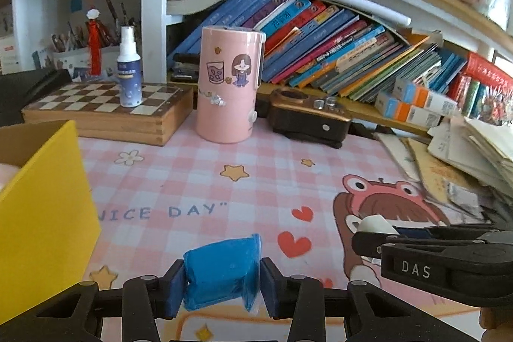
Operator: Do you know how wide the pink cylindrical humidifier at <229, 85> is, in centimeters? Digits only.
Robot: 8.1
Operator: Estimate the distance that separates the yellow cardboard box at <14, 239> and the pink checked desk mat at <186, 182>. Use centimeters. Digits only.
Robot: 21.7
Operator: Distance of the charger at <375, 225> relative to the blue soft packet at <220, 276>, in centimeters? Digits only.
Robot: 13.7
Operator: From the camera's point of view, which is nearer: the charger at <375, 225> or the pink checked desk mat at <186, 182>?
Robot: charger
